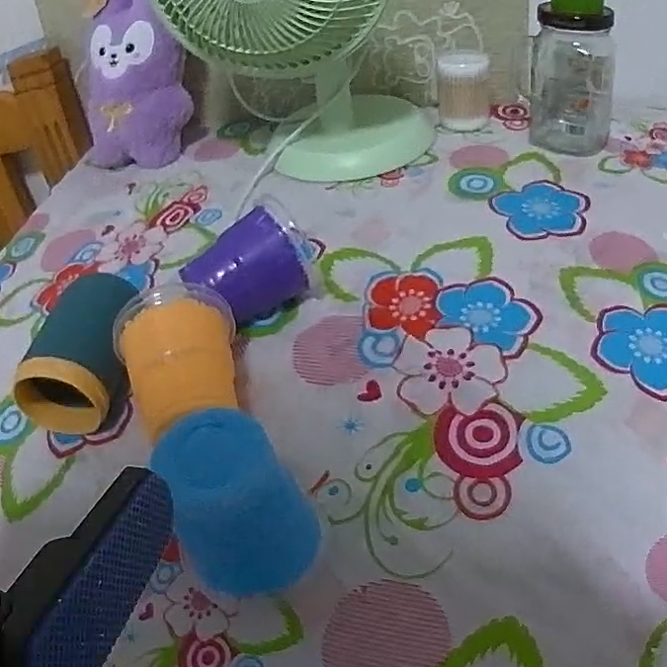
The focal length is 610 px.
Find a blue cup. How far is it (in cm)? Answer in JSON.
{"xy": [237, 511], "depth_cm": 22.3}
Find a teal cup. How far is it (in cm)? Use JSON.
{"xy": [78, 352], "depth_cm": 32.8}
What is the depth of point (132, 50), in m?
0.56
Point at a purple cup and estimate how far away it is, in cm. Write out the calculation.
Location: (251, 270)
Endpoints: (219, 236), (283, 309)
Span in the image = sqrt((283 - 219)**2 + (309 - 236)**2) = 97 px
Real span ~ 6.5 cm
Depth = focal length * real span / span in the image = 610 * 6.5 / 97 = 40.9 cm
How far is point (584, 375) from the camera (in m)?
0.36
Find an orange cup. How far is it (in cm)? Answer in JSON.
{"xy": [179, 362], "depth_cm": 30.9}
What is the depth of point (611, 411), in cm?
33.7
